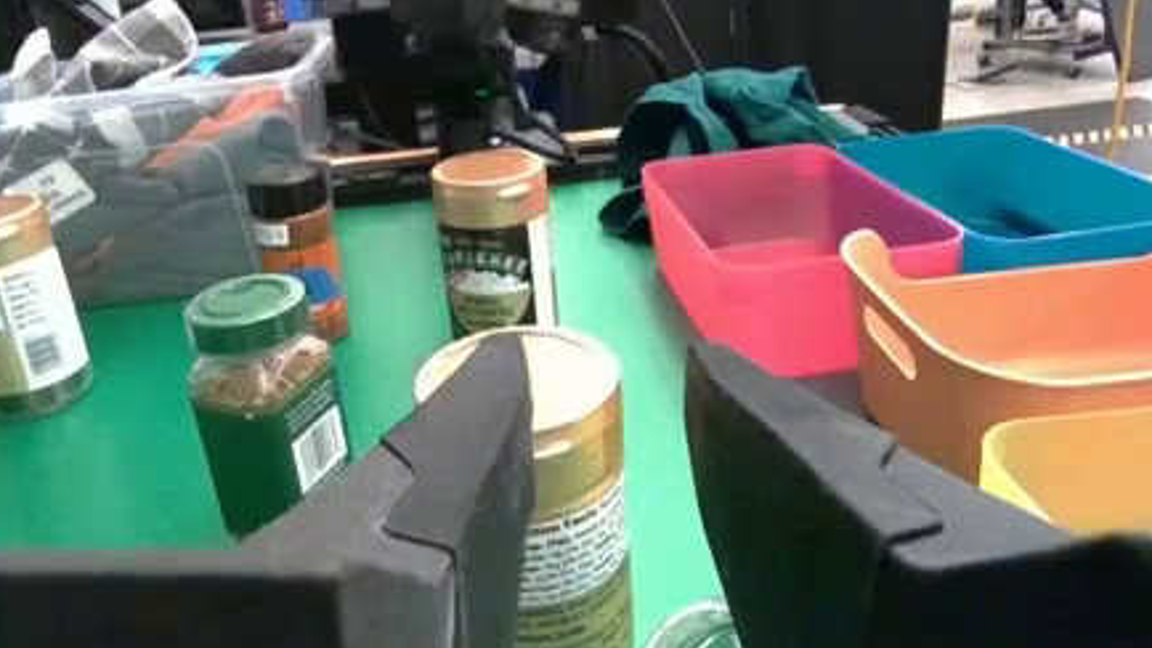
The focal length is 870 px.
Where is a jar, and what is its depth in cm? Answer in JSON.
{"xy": [261, 381], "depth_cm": 31.4}
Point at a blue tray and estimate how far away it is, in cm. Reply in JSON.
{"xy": [1044, 205], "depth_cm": 54.7}
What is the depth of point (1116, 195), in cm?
48.6
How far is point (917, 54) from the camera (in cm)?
223.9
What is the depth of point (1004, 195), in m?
0.582
